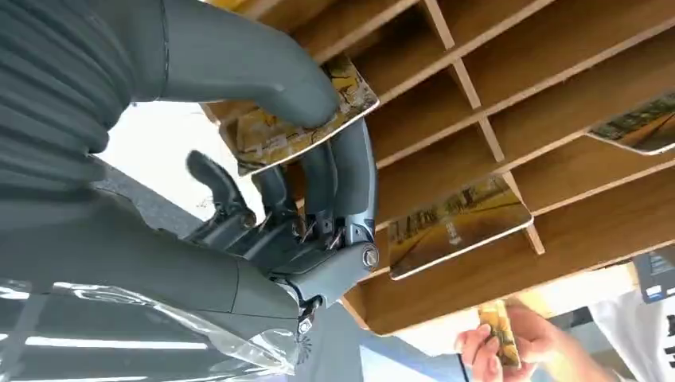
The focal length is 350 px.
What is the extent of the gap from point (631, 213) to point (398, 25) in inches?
5.57

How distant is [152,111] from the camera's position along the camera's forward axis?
0.203m

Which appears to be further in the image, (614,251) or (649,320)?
(649,320)

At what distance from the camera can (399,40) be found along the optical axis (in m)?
0.141

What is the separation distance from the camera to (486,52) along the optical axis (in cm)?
13.9

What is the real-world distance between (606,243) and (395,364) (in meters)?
2.986

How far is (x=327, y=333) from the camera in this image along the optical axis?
1.174 metres

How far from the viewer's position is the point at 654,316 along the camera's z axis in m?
0.641

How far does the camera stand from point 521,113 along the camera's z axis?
0.477 ft

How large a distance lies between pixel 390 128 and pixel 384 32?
0.042 m

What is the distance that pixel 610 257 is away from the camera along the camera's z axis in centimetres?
15.9

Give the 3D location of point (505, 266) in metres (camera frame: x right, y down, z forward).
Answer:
(0.089, 0.039, 0.183)

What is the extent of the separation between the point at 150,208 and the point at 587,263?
1502mm

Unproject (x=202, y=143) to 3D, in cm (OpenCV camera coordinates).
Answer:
(-8.8, -3.2, 22.2)

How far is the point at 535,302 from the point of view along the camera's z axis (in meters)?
0.490

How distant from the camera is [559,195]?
6.05 inches

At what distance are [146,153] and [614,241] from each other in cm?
26.7

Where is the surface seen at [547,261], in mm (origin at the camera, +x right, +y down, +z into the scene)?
(106, 35, 173)

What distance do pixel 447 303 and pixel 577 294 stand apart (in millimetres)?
407

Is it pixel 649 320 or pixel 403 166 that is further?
pixel 649 320
